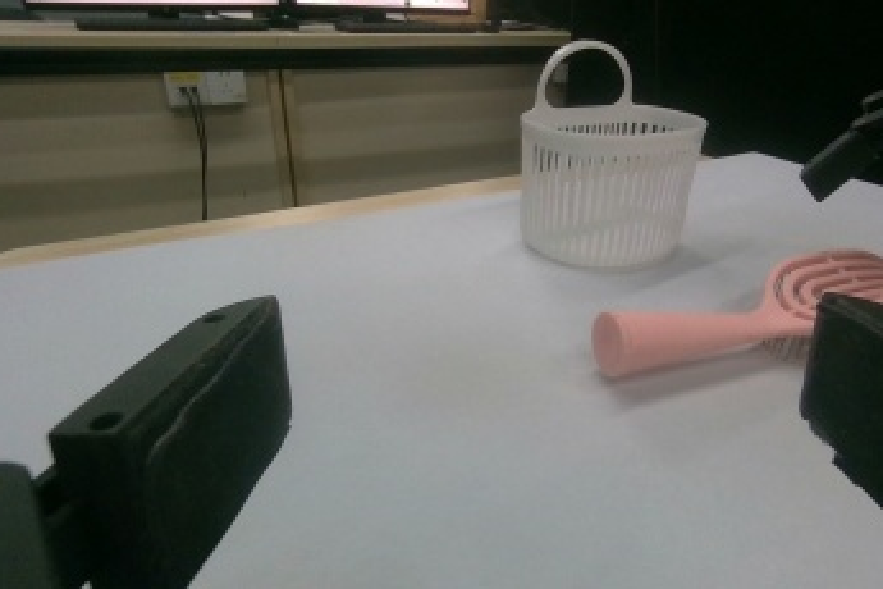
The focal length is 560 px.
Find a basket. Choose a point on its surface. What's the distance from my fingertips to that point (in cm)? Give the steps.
Where the fingertips would meet: pixel (537, 318), depth ≈ 11.4 cm
Basket: pixel (610, 157), depth ≈ 34.2 cm
Ahead = object depth − fingertip depth = 34.2 − 11.4 = 22.8 cm
Right of the fingertips ≈ 6.4 cm
Down from the fingertips ≈ -8.4 cm
Distance = √(ahead² + right² + down²) = √(22.8² + 6.4² + (-8.4)²) = 25.1 cm
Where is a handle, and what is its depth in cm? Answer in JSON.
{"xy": [625, 98], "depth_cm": 43.1}
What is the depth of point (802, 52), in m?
1.05
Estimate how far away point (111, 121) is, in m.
1.22
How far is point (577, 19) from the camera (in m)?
1.37
